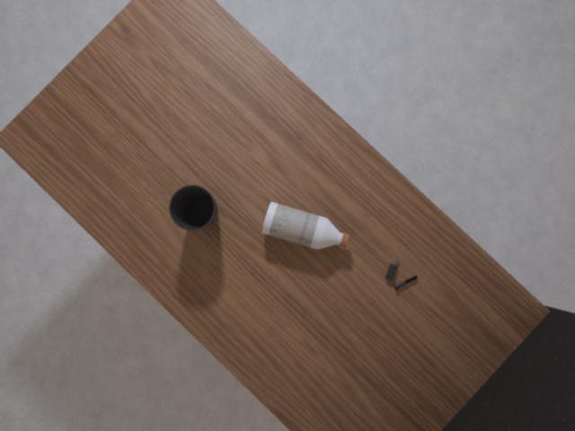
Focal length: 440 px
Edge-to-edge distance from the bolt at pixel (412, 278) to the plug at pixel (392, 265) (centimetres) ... 0.9 cm
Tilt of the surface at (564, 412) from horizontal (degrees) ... 90 degrees
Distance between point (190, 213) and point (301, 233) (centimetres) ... 25.3 cm
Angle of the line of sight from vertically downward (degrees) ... 3 degrees
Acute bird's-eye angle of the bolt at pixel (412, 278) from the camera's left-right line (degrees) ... 24 degrees
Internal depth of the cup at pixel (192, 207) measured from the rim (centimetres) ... 11.9 cm
